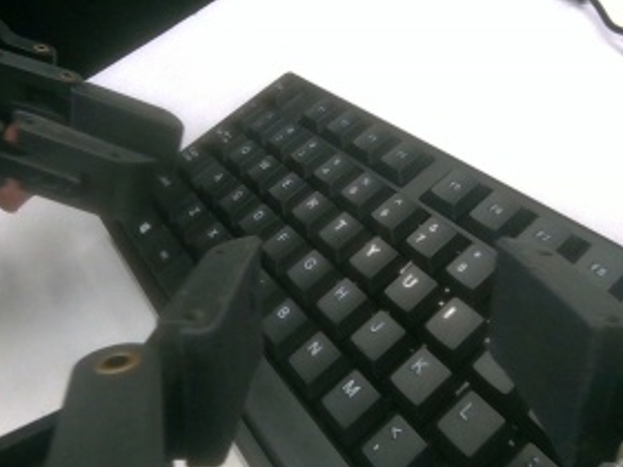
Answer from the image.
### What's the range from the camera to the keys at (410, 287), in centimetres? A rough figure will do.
About 16cm.

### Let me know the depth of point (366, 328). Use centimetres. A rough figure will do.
Estimated at 15cm.

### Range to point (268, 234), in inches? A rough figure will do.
Around 8in.

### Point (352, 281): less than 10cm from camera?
no

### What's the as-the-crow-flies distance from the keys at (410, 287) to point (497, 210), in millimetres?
The distance is about 41mm.

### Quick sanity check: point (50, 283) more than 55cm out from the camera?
no

